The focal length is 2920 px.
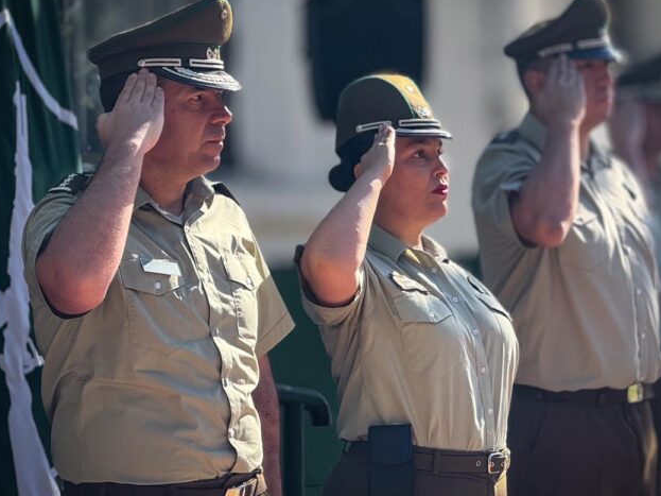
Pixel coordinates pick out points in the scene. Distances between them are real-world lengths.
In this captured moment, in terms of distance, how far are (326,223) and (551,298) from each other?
1977 millimetres

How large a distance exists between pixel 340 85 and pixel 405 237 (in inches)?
305

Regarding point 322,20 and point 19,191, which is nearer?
point 19,191

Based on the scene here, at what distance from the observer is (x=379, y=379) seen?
7044 mm

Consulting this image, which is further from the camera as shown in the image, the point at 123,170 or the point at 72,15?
the point at 72,15

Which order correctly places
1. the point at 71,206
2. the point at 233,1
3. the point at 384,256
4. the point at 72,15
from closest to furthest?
1. the point at 71,206
2. the point at 384,256
3. the point at 72,15
4. the point at 233,1

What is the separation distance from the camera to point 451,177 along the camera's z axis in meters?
17.5

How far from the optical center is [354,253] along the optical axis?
6797 mm

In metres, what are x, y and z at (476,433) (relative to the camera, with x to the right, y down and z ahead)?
(0.36, 0.45, 7.09)

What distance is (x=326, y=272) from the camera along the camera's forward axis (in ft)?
22.2

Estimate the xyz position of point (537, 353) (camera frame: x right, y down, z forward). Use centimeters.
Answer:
(62, 31, 869)

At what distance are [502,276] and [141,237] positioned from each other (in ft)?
8.49

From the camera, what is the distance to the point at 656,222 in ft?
40.0

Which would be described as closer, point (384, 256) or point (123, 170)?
point (123, 170)

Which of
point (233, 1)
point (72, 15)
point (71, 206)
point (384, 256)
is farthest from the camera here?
point (233, 1)

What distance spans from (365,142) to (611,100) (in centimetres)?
205

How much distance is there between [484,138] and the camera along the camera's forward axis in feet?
59.0

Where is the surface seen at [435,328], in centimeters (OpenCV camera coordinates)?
(26, 20, 712)

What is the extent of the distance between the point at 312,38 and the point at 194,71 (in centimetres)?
828

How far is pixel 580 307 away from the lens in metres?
8.68

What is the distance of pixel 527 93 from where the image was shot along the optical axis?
9.41 m

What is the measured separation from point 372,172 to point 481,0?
10849 mm

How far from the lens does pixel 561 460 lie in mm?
8639
